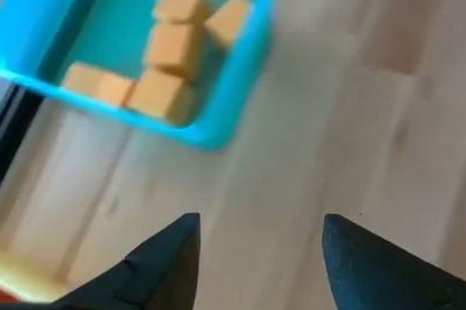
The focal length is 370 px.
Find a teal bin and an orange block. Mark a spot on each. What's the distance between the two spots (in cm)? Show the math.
Teal bin: at (74, 15), depth ≈ 31.6 cm
Orange block: at (164, 97), depth ≈ 25.0 cm
Difference across the image ≈ 12.3 cm
Depth difference = 31.6 - 25.0 = 6.6 cm
Total distance = √(difference across the image² + depth difference²) = √(12.3² + 6.6²) = 14.0 cm
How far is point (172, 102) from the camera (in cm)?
24.9
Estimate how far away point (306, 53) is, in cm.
26.8
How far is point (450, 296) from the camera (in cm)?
6.2
